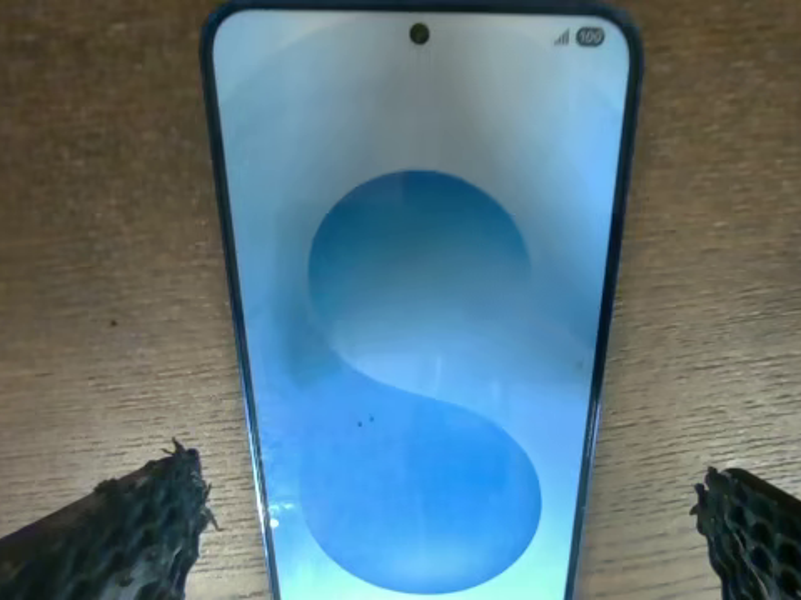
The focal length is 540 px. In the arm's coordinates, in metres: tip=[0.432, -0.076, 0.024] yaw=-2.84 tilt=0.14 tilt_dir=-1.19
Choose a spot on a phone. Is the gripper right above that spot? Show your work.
Phone: at (423, 122)
Spot straight below the gripper: (460, 421)
Offset right in the picture: about -0.007 m
Offset up in the picture: about 0.062 m
Picture right, in the arm's axes = (cos(yaw), sin(yaw)) = (cos(-2.84), sin(-2.84)) = (-0.955, -0.297)
Picture up, in the arm's axes = (-sin(yaw), cos(yaw)) = (0.297, -0.955)
Move = offset right * picture right + offset up * picture up = -0.007 * (-0.955, -0.297) + 0.062 * (0.297, -0.955) = (0.025, -0.057) m
New position = tip + move = (0.432, -0.076) + (0.025, -0.057) = (0.457, -0.133) m
Distance to move = sqrt(0.025^2 + (-0.057)^2) = 0.062 m
Lined up (within 0.02 m)? 0.062 >= 0.02, so no
